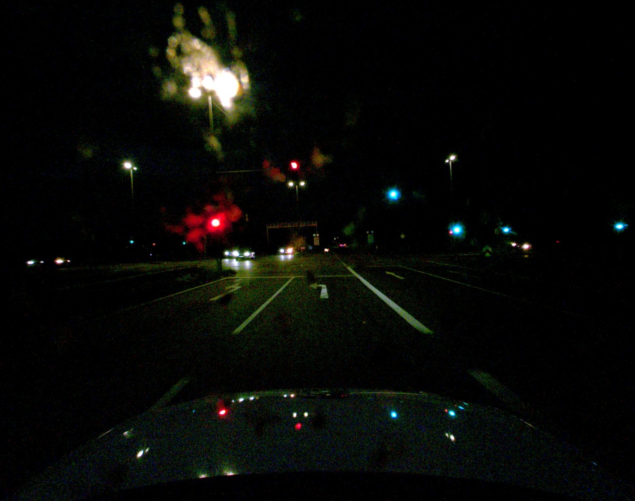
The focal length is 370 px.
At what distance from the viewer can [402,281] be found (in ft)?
52.4

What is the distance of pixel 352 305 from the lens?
9.63m

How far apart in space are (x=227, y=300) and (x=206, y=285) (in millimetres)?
5394

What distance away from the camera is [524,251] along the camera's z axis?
42308 mm

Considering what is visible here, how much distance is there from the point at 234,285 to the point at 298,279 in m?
3.33

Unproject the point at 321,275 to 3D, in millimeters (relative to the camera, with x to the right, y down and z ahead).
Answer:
(197, 1348, 20383)

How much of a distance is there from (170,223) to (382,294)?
61758mm

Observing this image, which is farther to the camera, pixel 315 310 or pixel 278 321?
pixel 315 310

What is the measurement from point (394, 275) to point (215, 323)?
1267 centimetres

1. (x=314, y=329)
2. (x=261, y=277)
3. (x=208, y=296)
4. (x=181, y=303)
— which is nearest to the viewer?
(x=314, y=329)

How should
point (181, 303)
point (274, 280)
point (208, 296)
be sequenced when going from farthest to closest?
point (274, 280), point (208, 296), point (181, 303)

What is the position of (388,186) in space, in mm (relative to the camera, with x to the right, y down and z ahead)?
(5748, -5119, 29724)

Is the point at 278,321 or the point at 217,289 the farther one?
the point at 217,289

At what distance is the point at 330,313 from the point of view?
8684 millimetres

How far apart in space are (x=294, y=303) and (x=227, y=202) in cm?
1395

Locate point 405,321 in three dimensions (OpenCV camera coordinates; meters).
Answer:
(1.79, 1.44, 7.56)

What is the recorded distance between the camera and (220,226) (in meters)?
22.7

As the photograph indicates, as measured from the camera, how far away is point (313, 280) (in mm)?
17331

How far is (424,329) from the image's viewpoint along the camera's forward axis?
6.78 meters

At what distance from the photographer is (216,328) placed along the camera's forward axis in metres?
7.19

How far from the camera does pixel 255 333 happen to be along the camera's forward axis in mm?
6693

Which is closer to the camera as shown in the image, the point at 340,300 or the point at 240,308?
the point at 240,308

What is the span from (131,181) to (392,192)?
30427 millimetres
